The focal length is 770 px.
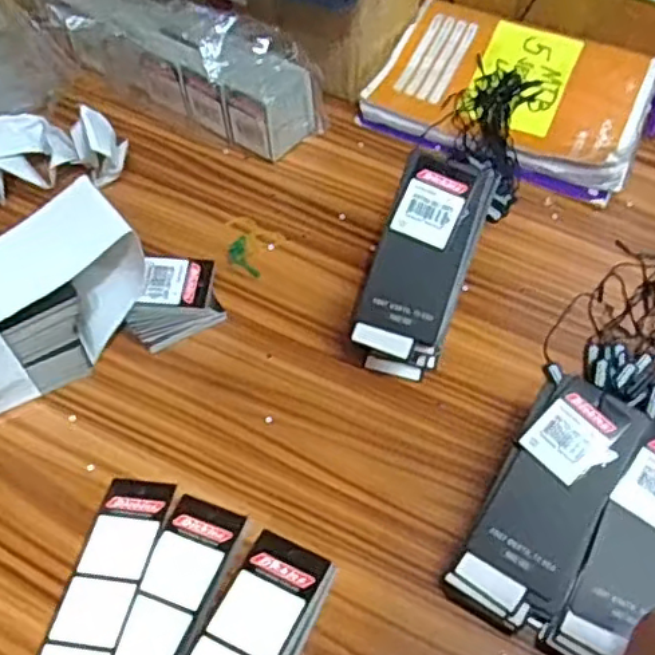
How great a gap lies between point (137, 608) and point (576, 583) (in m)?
0.215

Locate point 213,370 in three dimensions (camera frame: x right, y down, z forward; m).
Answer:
(-0.067, 0.026, 0.469)

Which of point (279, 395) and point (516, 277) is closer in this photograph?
point (279, 395)

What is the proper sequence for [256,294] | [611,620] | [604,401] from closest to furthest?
1. [611,620]
2. [604,401]
3. [256,294]

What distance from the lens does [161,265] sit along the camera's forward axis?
0.481 metres

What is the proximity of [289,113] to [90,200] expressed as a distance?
0.180m

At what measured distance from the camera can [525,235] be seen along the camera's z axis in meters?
0.526

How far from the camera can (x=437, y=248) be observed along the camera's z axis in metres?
0.444

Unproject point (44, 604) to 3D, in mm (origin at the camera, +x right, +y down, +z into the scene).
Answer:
(-138, 137, 392)

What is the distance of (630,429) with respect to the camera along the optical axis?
387 mm

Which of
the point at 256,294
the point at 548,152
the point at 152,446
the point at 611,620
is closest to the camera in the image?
the point at 611,620

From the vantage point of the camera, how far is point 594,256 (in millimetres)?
516

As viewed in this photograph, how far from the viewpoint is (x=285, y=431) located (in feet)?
1.451

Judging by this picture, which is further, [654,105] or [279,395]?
[654,105]

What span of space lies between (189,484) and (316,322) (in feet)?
0.418

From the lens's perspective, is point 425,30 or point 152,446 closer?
point 152,446

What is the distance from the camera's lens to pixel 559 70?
0.600m

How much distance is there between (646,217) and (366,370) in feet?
0.797

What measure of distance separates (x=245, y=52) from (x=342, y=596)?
35.8cm

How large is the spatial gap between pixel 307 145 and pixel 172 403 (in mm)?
233

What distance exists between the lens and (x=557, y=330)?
0.480 metres

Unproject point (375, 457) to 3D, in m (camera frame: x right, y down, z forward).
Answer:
(0.028, 0.073, 0.431)

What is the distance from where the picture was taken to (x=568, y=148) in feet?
1.828
